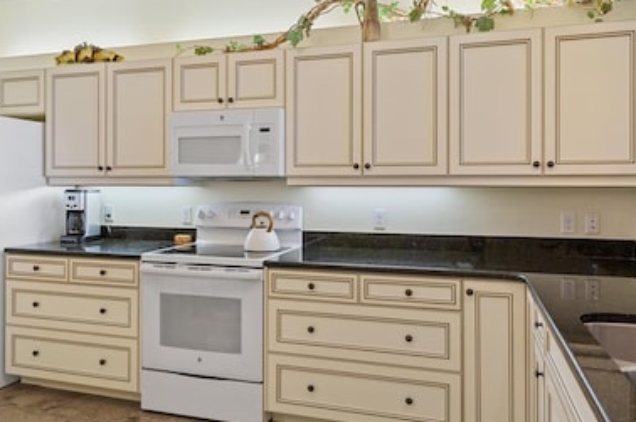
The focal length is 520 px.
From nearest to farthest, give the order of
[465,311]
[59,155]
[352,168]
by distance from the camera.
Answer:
[465,311], [352,168], [59,155]

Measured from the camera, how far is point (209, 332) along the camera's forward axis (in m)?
2.90

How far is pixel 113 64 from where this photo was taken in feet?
11.2

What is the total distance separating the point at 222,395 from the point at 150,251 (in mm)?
945

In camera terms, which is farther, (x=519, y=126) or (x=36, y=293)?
(x=36, y=293)

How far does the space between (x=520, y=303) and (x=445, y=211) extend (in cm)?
88

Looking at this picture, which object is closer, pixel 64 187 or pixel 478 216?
pixel 478 216

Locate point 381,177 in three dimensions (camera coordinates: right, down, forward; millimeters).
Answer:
(356, -192, 2902)

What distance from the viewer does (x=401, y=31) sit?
2942 mm

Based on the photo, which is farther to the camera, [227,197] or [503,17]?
[227,197]

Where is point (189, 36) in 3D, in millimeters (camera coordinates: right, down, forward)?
(-932, -1276, 3740)

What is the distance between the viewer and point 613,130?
2.52 m

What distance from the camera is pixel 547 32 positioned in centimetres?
258

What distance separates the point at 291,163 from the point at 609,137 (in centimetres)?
168

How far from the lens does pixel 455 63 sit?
2.72 meters

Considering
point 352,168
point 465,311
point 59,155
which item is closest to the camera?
point 465,311

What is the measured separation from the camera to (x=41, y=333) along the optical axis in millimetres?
3338

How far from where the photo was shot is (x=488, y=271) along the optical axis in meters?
2.42

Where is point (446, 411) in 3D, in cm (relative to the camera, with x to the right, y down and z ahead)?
(62, 95, 252)

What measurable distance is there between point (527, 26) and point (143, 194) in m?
2.76

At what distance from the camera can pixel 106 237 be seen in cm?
384

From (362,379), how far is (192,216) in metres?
1.70

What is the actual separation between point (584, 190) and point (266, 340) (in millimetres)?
1946
